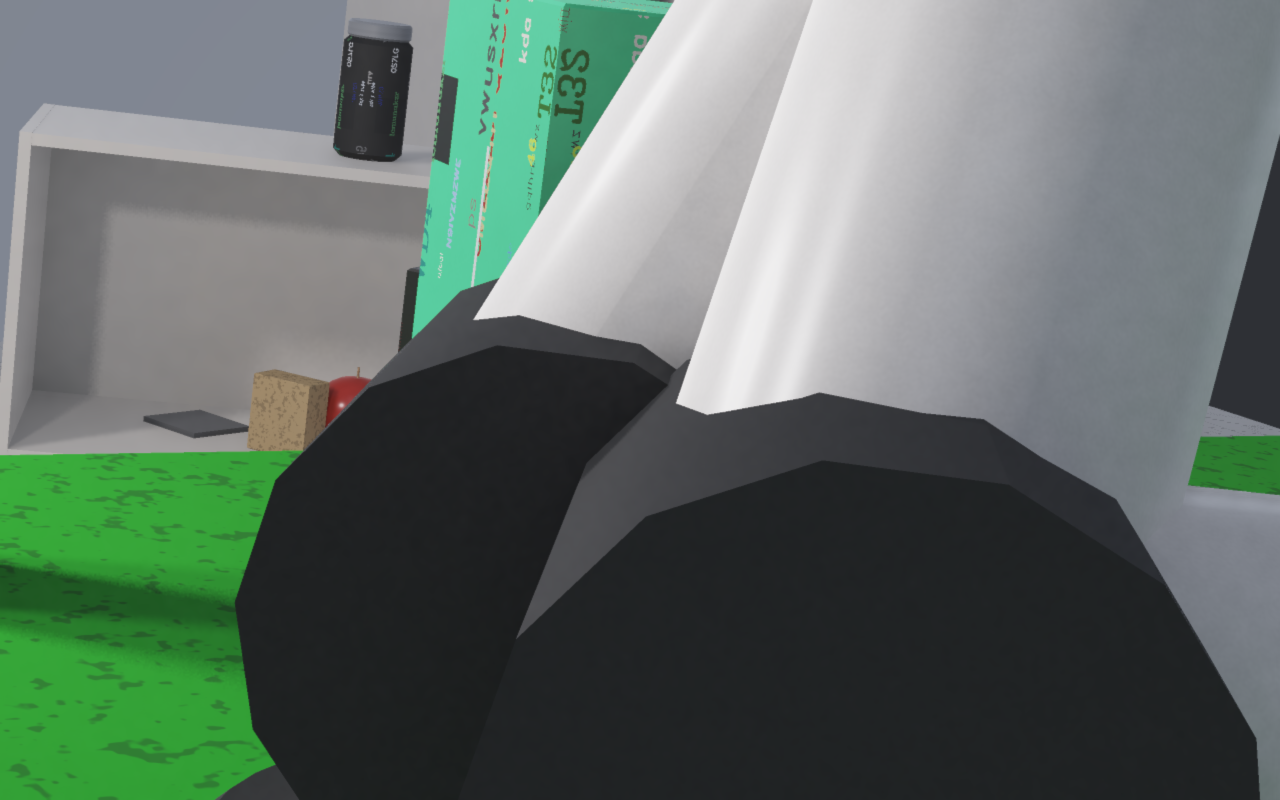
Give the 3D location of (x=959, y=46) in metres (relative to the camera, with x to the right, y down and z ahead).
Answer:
(0.046, -0.051, 0.345)

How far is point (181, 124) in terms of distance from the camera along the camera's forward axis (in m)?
2.297

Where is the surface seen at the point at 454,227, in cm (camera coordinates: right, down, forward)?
(-4.3, -4.0, 55.4)

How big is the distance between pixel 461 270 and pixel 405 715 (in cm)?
17.0

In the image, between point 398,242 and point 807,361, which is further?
point 398,242

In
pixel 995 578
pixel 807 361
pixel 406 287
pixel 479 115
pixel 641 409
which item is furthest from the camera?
pixel 406 287

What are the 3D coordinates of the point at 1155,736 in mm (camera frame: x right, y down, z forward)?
(63, 41, 290)

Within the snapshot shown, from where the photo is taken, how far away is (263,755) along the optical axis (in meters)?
0.592

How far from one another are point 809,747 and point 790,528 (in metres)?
0.028

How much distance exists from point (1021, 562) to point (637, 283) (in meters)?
0.133

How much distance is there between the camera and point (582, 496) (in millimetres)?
358

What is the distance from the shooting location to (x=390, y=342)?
95.31 inches

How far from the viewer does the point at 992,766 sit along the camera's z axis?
292mm

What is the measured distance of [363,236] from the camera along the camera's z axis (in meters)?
2.393

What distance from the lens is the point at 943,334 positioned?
0.327 m

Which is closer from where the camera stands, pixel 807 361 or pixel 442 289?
pixel 807 361

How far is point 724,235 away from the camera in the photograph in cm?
40.0

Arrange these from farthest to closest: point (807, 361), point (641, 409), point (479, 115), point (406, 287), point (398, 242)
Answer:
1. point (398, 242)
2. point (406, 287)
3. point (479, 115)
4. point (641, 409)
5. point (807, 361)

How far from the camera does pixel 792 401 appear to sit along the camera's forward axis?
1.079 ft

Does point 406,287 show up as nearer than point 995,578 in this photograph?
No

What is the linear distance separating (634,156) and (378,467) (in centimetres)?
7.0

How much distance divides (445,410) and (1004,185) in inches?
4.15
